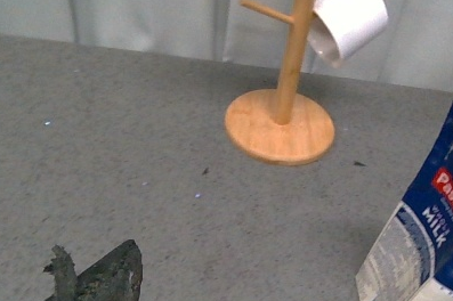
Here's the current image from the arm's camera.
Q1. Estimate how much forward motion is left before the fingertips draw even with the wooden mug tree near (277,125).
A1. Roughly 40.3 cm

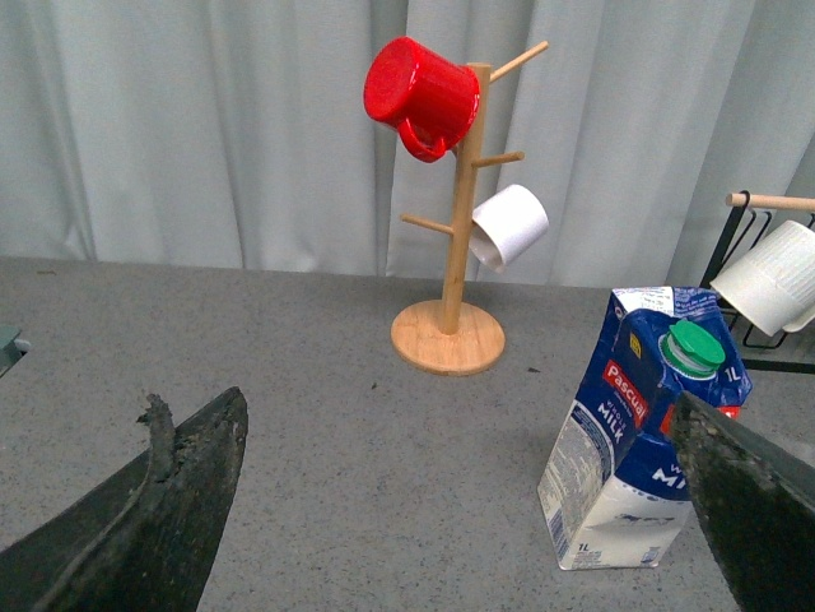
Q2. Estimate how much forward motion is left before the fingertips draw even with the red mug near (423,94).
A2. Roughly 33.0 cm

